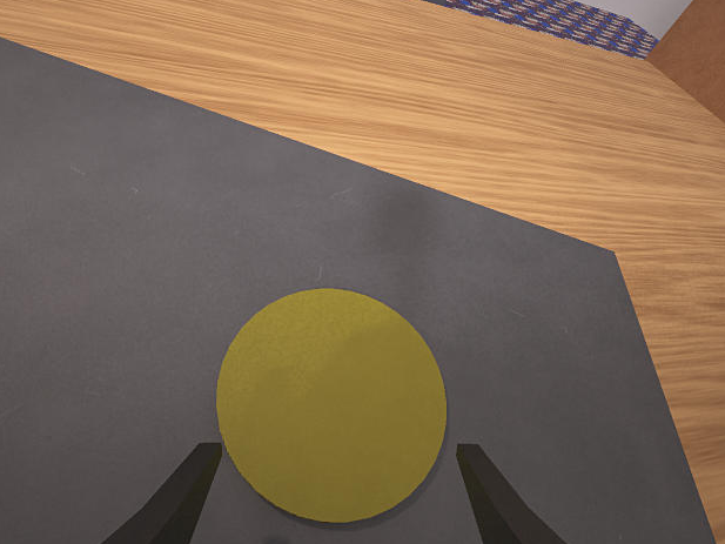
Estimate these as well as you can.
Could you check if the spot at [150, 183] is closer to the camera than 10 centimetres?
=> no
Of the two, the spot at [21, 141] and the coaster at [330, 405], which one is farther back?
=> The spot at [21, 141] sits farther back.
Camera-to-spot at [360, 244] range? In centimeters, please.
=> Roughly 22.5 centimetres.
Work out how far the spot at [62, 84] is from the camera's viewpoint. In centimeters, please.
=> Depth: 24.1 centimetres.
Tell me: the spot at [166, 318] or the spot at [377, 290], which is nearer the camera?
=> the spot at [166, 318]
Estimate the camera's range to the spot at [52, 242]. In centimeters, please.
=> Roughly 17.4 centimetres.
